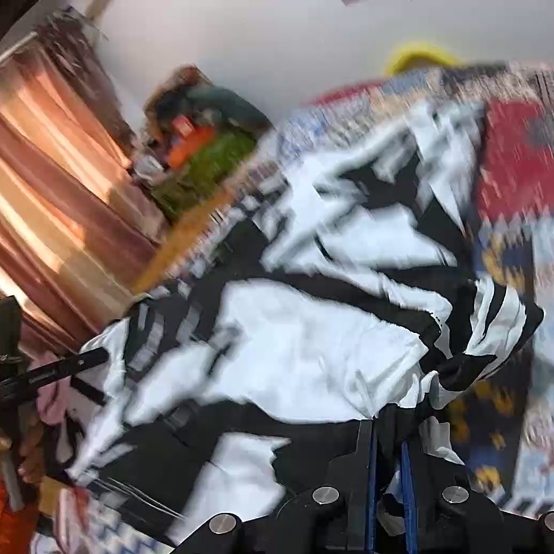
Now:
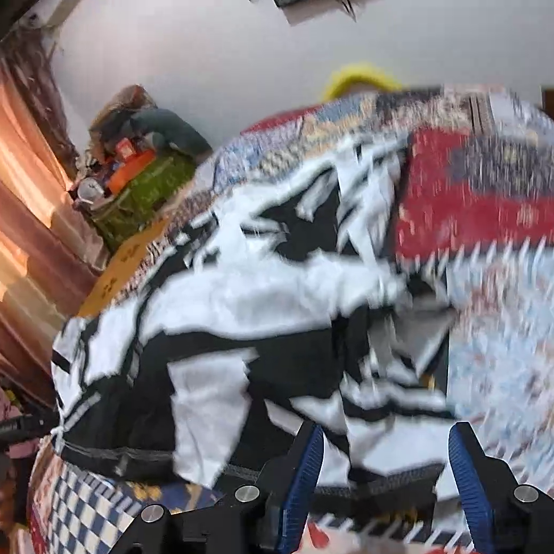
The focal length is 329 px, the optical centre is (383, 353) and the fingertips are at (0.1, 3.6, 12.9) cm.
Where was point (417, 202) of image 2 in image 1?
[499, 165]
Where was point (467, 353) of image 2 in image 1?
out of view
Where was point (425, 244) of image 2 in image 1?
[510, 204]
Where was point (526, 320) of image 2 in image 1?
out of view
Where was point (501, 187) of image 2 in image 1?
out of view
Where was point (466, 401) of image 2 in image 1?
[552, 362]
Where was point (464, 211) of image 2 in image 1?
[547, 175]
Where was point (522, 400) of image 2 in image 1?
out of view
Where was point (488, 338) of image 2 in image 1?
out of view
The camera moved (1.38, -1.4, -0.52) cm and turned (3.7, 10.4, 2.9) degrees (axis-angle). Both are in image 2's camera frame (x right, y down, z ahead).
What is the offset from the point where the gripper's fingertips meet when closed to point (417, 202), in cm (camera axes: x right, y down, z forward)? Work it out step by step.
Match in image 1: (499, 165)
Lens distortion: too large to triangulate
Depth by eye ≈ 22.9 cm
Right of the camera ≈ 2.6 cm
Down from the camera ≈ -11.4 cm
From the fingertips = (right, down, depth) − fingertips = (2.6, -11.4, 22.9) − (0.1, 3.6, 12.9) = (2.5, -15.0, 10.0) cm
Would the fingertips close on that exact spot? no
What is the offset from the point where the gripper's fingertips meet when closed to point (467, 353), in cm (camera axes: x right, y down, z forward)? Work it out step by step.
Match in image 1: out of view, so can't triangulate
Depth by eye ≈ 17.9 cm
Right of the camera = (x − centre x) × depth / focal length = (467 − 383) × 17.9 / 329 = 4.6 cm
Down from the camera = (y − centre y) × depth / focal length = (353 − 353) × 17.9 / 329 = 0.0 cm
From the fingertips = (right, down, depth) − fingertips = (4.6, 0.0, 17.9) − (0.1, 3.6, 12.9) = (4.5, -3.6, 5.0) cm
Would the fingertips close on that exact spot? no
